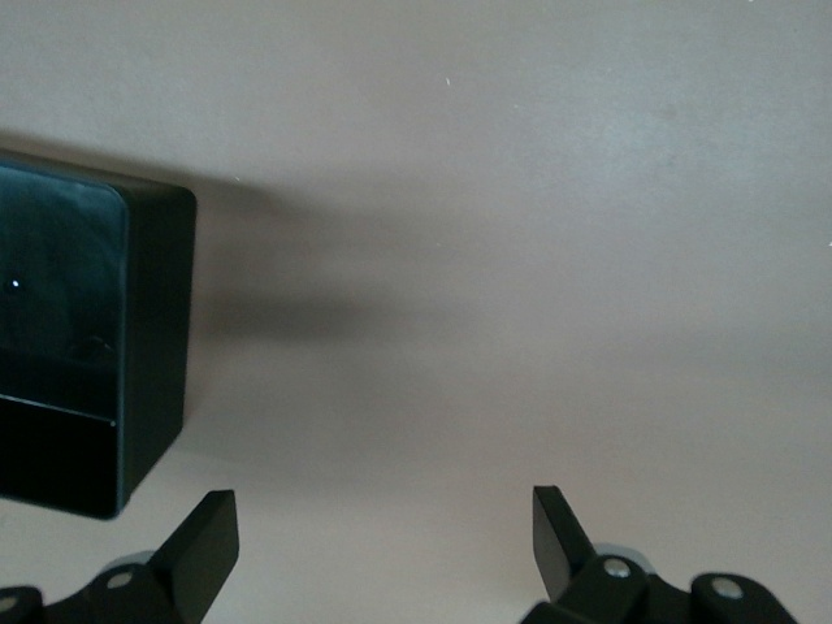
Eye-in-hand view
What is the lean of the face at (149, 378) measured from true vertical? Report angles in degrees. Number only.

8

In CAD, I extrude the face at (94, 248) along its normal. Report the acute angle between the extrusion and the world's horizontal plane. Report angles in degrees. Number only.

89

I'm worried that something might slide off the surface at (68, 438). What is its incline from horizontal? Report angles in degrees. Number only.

85

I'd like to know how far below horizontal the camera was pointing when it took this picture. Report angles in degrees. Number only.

73

